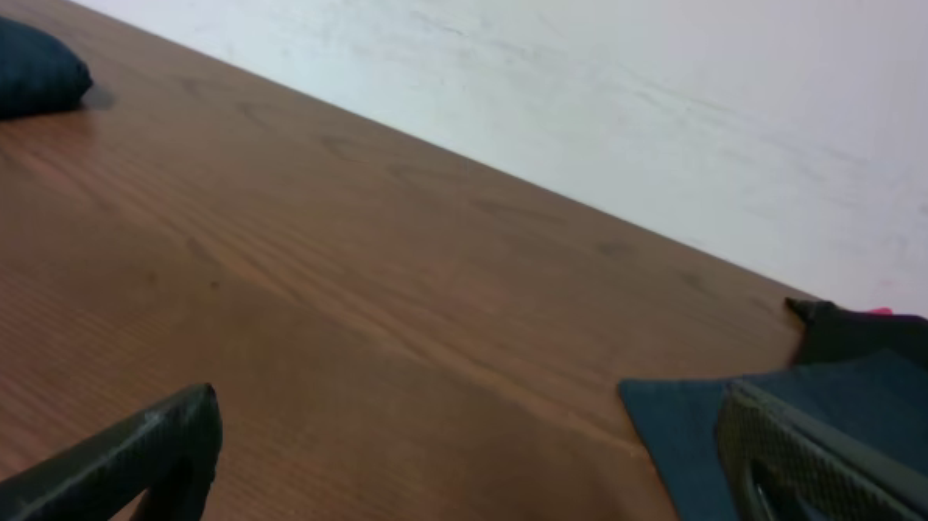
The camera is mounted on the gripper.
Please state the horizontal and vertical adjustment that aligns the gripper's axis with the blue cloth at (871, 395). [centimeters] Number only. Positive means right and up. 30.9, -19.6
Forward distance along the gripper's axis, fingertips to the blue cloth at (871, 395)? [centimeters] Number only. 22.8
